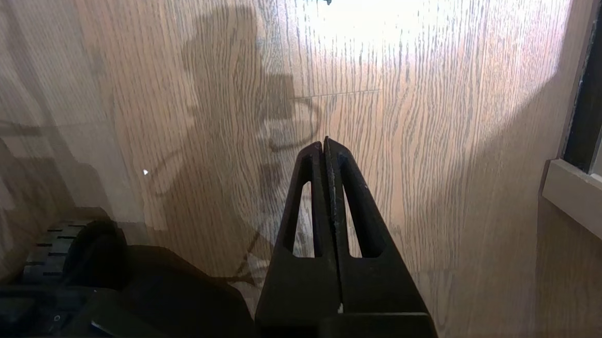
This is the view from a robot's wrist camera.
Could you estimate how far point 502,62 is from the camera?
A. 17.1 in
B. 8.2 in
A
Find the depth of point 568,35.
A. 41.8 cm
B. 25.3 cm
A
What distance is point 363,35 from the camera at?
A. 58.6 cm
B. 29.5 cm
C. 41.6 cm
C
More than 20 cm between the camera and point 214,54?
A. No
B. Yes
B
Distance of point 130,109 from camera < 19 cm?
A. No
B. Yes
A
